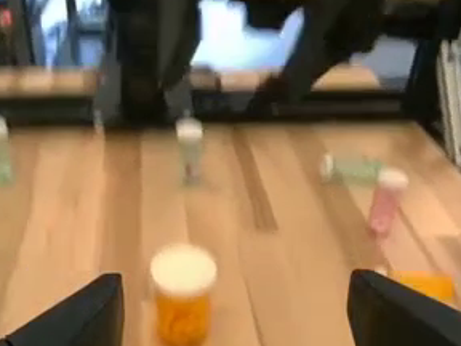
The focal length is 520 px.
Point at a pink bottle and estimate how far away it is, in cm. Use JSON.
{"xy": [391, 186], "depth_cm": 46.5}
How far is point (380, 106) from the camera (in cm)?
68.9
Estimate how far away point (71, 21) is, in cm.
271.7
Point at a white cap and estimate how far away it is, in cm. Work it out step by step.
Pixel: (184, 269)
Endpoints: (151, 270), (216, 270)
Apparent span = 216 - 151 = 65 px
True span ≈ 4.5 cm
Distance = focal length · true span / apparent span = 520 · 4.5 / 65 = 36.0 cm
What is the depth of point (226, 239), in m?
0.488
